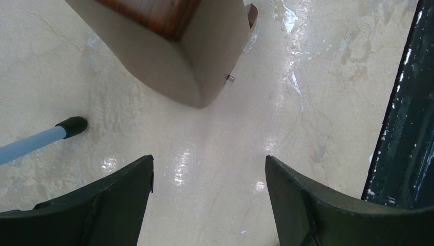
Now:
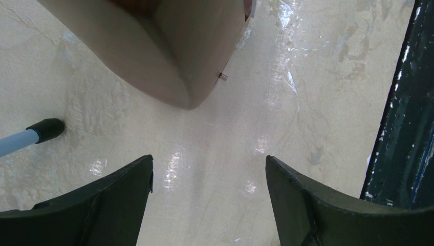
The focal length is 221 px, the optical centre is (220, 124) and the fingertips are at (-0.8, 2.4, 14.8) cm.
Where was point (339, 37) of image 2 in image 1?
[341, 41]
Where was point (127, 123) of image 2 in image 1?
[142, 121]
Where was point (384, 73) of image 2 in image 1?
[386, 74]
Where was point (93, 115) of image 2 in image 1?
[112, 113]
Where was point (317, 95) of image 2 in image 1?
[320, 96]
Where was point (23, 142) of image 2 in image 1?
[52, 138]
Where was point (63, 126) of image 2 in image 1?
[86, 124]
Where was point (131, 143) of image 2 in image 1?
[146, 140]
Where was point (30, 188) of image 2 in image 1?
[56, 179]
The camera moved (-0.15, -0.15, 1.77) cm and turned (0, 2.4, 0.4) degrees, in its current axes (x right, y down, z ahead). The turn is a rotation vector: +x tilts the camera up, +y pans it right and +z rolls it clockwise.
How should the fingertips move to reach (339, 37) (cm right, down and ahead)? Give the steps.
In image 1: (341, 41)
Lens distortion: small
Corrected for the turn = (341, 41) rotated by (0, -2.4, -0.4) degrees = (329, 42)
Disparity in x = 329 − 339 = -10 px
Pixels from centre = 329 − 220 = 109 px
Depth = (focal length × move right − pixels from centre × move ahead) ÷ disparity = (221 × (-0.15) − 109 × 1.77) ÷ (-10) = (-33.15 − 192.93) ÷ (-10) = -226.08 ÷ (-10) = 22.6 cm
Right of the camera ≈ 12.3 cm
Down from the camera ≈ -9.0 cm
Offset = (right, down, depth) − fingertips = (12.3, -9.0, 22.6) − (-0.8, 2.4, 14.8) = (13.1, -11.4, 7.8) cm
Is that point where the fingertips would close? no
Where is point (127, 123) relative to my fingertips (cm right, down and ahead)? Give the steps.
In image 1: (142, 121)
Lens distortion: small
Corrected for the turn = (142, 121) rotated by (0, -2.4, -0.4) degrees = (131, 122)
Disparity in x = 131 − 127 = 4 px, too small to triangulate
Depth ≈ 22.8 cm
Right of the camera = (x − centre x) × depth ÷ focal length = (127 − 220) × 22.8 ÷ 221 = -9.6 cm
Down from the camera = (y − centre y) × depth ÷ focal length = (123 − 124) × 22.8 ÷ 221 = -0.1 cm
Offset = (right, down, depth) − fingertips = (-9.6, -0.1, 22.8) − (-0.8, 2.4, 14.8) = (-8.8, -2.5, 8.0) cm
Is that point where the fingertips would close? no
